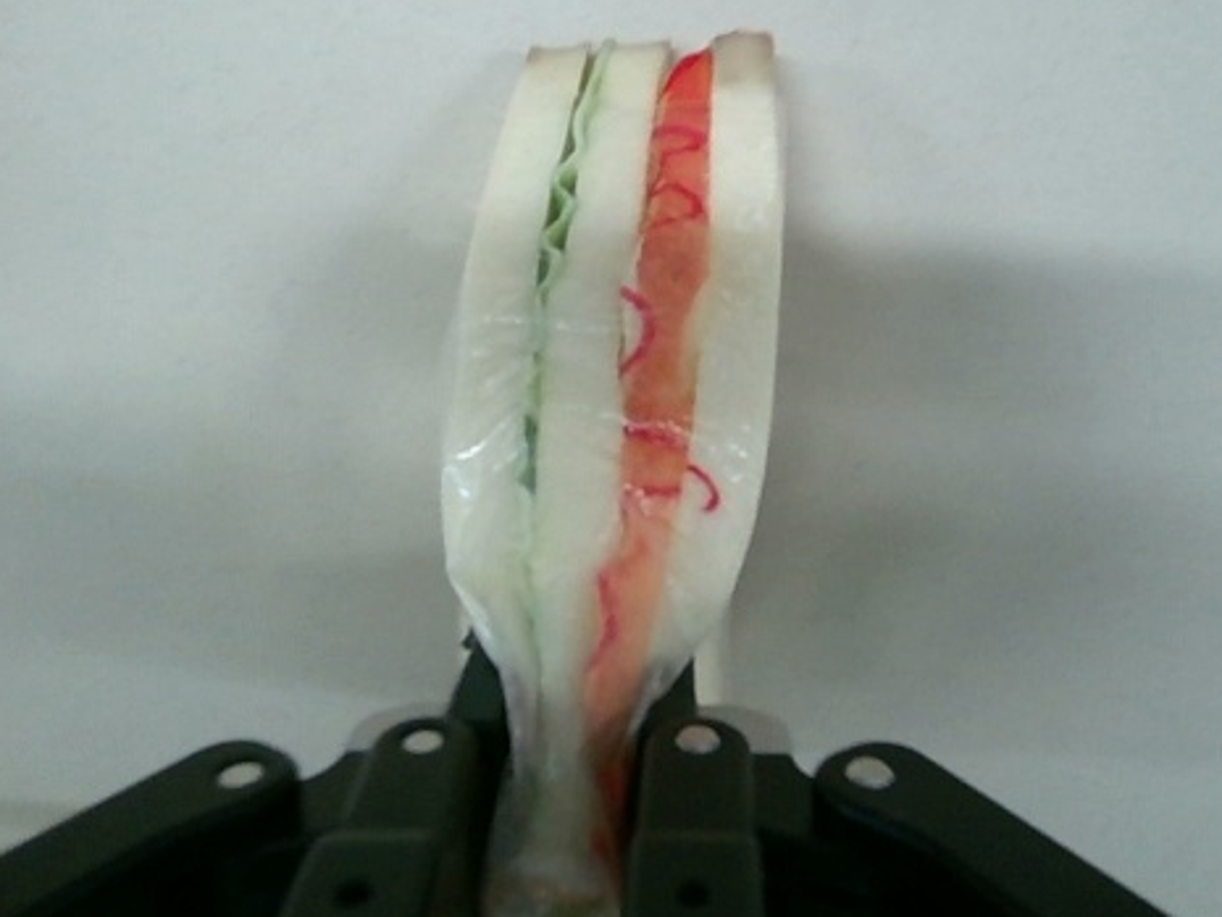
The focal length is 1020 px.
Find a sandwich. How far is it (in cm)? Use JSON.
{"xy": [621, 400], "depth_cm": 13.6}
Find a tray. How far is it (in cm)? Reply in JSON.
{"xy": [1136, 219], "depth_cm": 20.4}
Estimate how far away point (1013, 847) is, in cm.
9.8
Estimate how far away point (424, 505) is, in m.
0.22
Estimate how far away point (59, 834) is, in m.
0.10
